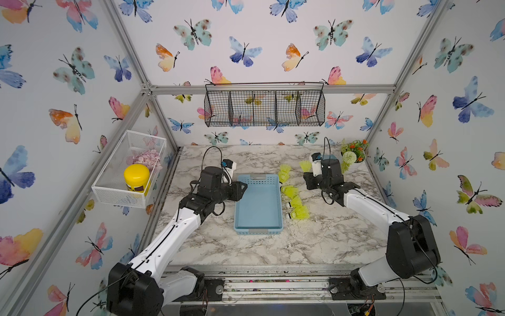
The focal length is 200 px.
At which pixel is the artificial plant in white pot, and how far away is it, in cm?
(353, 152), 99.8 cm
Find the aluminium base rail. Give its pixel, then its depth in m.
(297, 284), 0.775 m
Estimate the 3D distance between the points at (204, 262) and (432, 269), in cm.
90.9
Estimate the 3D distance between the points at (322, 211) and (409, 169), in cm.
43.2
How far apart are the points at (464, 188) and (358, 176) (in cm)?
47.0
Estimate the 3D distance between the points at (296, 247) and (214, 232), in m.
0.37
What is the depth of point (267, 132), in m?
1.18
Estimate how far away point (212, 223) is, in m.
0.93
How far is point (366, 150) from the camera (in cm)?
124.8
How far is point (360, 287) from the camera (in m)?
0.66
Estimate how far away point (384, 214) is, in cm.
50.5
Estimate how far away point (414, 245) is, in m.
0.47
